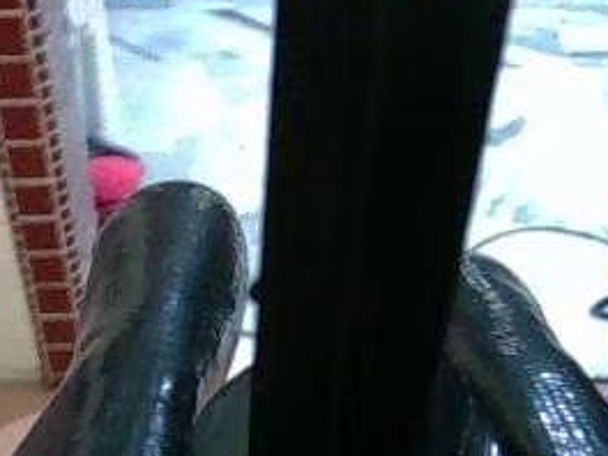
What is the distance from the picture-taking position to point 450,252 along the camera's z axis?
58 millimetres

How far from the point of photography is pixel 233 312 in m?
0.084

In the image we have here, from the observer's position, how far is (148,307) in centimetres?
7.5

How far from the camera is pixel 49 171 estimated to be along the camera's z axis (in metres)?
0.983
